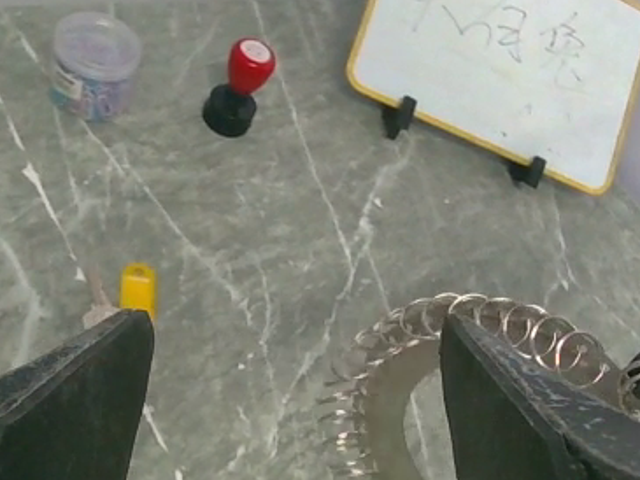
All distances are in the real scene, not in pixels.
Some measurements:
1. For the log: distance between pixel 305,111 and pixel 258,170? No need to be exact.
approx. 4 in
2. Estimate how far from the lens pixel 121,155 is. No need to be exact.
approx. 20 in
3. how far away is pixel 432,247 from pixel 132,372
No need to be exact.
approx. 18 in
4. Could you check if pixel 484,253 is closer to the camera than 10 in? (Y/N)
N
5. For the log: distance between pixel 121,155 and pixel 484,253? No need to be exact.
approx. 13 in
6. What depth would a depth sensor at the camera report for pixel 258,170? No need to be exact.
approx. 22 in
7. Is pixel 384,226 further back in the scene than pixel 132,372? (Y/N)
Y
